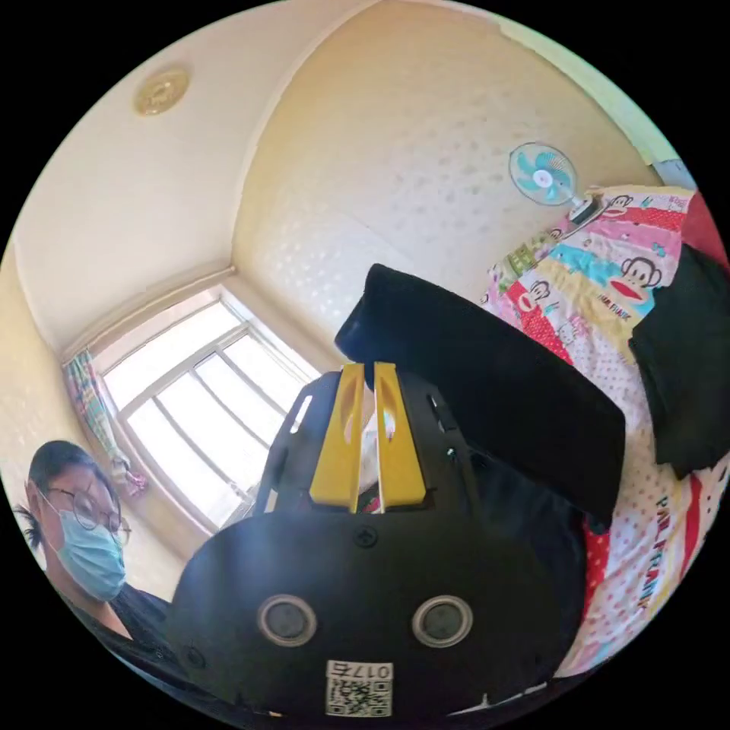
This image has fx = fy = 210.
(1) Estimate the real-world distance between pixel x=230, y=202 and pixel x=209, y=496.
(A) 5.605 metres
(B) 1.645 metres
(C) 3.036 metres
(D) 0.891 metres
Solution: C
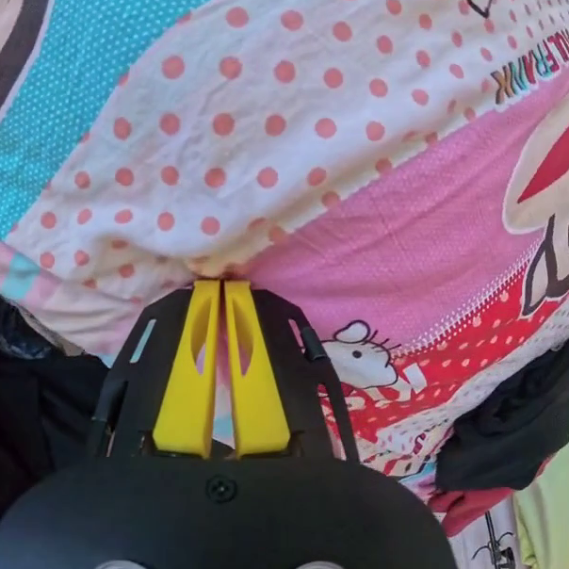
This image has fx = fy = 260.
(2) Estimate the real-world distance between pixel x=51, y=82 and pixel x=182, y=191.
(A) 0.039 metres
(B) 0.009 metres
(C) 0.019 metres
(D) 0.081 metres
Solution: D
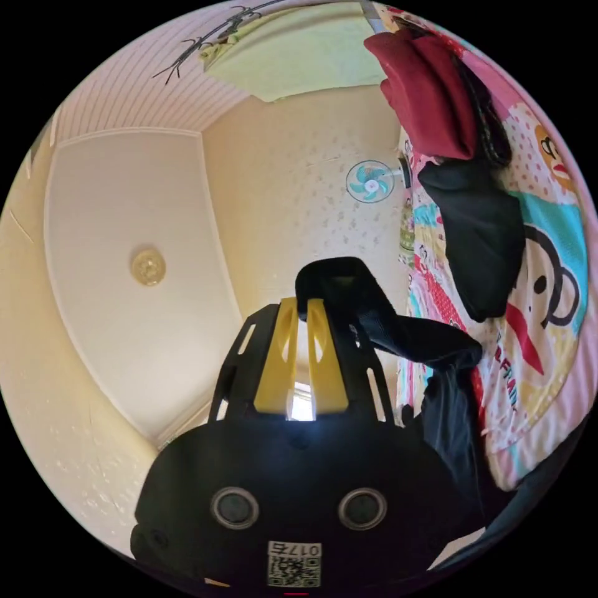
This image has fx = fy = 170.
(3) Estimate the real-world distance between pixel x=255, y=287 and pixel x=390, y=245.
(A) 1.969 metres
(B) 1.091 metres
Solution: A
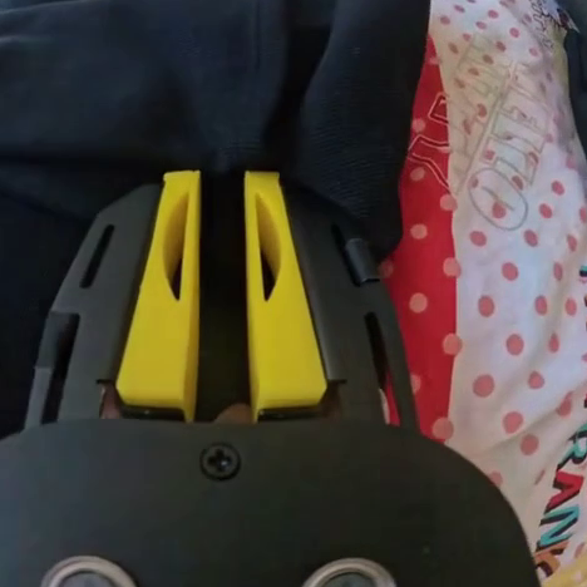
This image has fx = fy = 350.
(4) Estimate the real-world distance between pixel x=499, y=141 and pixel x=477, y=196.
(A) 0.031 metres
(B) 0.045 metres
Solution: B
